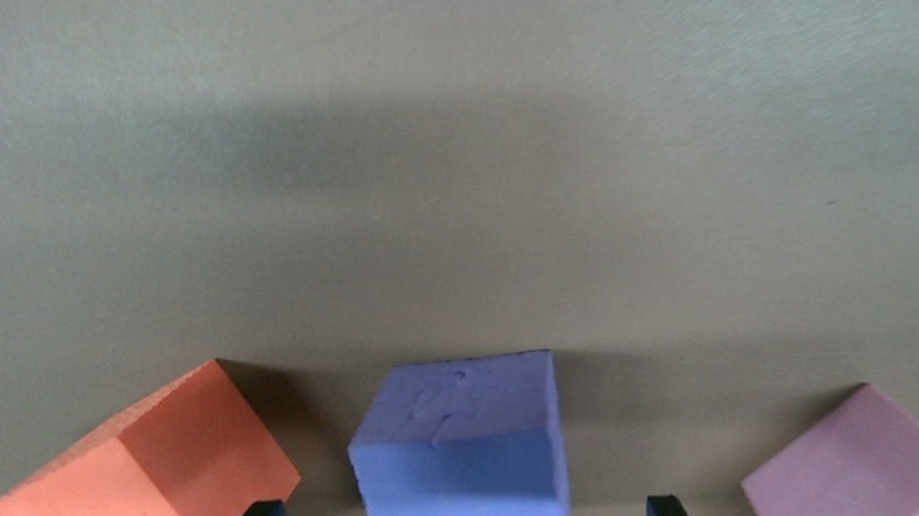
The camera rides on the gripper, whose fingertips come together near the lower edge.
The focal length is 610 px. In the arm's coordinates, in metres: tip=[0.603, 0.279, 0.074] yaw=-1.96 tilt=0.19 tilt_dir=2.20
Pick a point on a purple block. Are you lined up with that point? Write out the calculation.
Purple block: at (463, 478)
Spot straight below the gripper: (475, 477)
Offset right in the picture ~ -0.003 m
Offset up in the picture ~ 0.000 m
Picture right, in the arm's axes = (cos(yaw), sin(yaw)) = (cos(-1.96), sin(-1.96)) = (-0.379, -0.925)
Picture up, in the arm's axes = (-sin(yaw), cos(yaw)) = (0.925, -0.379)
Move = offset right * picture right + offset up * picture up = -0.003 * (-0.379, -0.925) + 0.000 * (0.925, -0.379) = (0.001, 0.003) m
Target = tip + move = (0.603, 0.279) + (0.001, 0.003) = (0.604, 0.282) m
Distance to move = sqrt(0.001**2 + 0.003**2) = 0.003 m
Lined up (within 0.02 m)? 0.003 < 0.02, so yes
